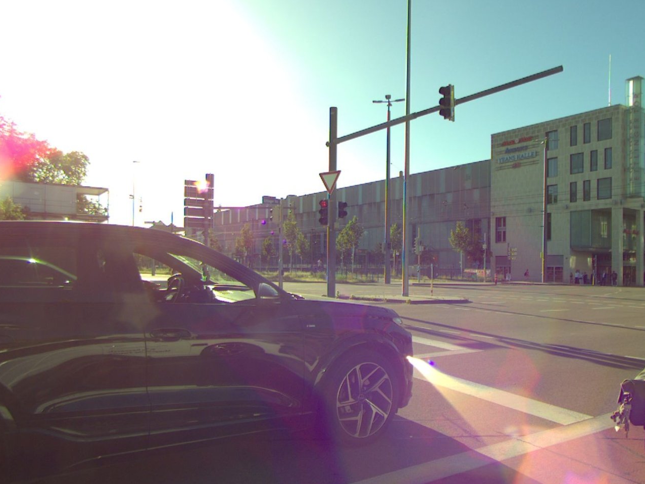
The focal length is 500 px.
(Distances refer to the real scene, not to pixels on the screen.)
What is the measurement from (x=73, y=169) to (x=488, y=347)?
66661mm

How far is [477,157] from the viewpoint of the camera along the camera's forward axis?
77067mm

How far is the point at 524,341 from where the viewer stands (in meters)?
9.05

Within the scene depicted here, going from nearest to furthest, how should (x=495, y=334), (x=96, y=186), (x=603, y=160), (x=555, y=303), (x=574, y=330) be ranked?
(x=495, y=334) → (x=574, y=330) → (x=555, y=303) → (x=96, y=186) → (x=603, y=160)

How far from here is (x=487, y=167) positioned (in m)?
75.6

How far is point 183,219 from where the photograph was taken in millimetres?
32392

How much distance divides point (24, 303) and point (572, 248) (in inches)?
2861

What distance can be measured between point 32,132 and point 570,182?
227 feet

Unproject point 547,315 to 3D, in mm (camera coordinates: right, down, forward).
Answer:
(5935, 1877, 13271)

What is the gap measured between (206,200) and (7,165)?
1152 inches

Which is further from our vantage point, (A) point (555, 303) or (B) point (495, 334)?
(A) point (555, 303)

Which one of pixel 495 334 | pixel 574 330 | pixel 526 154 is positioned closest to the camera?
pixel 495 334

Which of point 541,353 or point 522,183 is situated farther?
point 522,183

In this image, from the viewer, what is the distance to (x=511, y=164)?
72.2 meters

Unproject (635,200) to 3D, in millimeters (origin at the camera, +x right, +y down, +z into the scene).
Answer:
(39346, -5000, 64089)

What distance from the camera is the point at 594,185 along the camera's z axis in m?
63.4

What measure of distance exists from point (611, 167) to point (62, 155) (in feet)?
232

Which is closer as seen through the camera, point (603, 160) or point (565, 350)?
point (565, 350)

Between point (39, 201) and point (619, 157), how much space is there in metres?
64.5

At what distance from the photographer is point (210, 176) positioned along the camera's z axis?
33338 mm

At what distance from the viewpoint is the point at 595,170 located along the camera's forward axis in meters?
63.3

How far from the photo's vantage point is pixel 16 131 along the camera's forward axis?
1999 inches

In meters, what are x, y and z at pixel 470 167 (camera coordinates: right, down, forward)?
(22.82, -10.91, 78.05)
